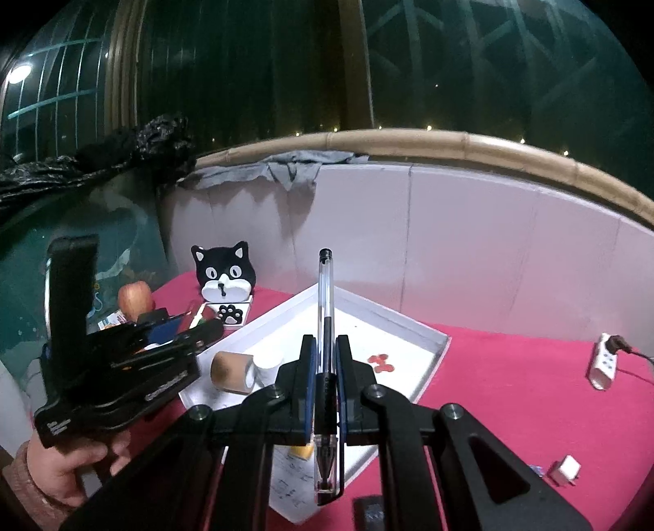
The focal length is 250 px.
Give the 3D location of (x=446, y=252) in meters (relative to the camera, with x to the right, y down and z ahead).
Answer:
(0.182, -0.036, 0.342)

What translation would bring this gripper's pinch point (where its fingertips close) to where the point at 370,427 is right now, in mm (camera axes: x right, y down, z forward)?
(13, 10, -62)

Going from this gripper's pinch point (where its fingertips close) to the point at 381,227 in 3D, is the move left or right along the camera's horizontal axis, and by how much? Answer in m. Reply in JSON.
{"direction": "right", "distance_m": 0.084}

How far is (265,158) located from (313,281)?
244mm

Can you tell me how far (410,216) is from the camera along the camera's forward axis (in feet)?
1.123

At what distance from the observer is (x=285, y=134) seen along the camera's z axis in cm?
46.9

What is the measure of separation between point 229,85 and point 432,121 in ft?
1.600

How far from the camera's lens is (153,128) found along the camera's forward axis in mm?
373

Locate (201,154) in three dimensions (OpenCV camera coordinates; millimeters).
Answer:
(-309, -305, 523)

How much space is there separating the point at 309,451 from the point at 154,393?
184 millimetres

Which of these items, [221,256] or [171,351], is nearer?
[171,351]

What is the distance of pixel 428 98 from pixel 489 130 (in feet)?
0.464

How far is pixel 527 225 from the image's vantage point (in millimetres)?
269

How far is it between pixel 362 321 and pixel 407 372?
0.126 meters

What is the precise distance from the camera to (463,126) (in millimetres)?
390

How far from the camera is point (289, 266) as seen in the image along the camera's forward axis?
473mm

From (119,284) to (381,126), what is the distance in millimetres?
639

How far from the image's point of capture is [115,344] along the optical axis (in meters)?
0.142

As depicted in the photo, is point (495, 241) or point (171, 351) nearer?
point (171, 351)

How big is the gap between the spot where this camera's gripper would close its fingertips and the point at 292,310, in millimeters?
302

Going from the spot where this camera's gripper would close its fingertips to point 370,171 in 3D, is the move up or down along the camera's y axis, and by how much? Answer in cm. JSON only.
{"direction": "up", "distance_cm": 18.7}

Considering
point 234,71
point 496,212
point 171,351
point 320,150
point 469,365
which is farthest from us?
point 234,71

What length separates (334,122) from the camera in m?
0.418

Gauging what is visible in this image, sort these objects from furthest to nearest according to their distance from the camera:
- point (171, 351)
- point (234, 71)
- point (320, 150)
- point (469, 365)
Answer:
point (234, 71)
point (320, 150)
point (469, 365)
point (171, 351)

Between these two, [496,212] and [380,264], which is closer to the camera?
[496,212]

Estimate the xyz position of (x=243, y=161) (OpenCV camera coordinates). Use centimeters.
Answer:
(-15.4, -21.7, 42.4)

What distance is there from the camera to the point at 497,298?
0.335 m
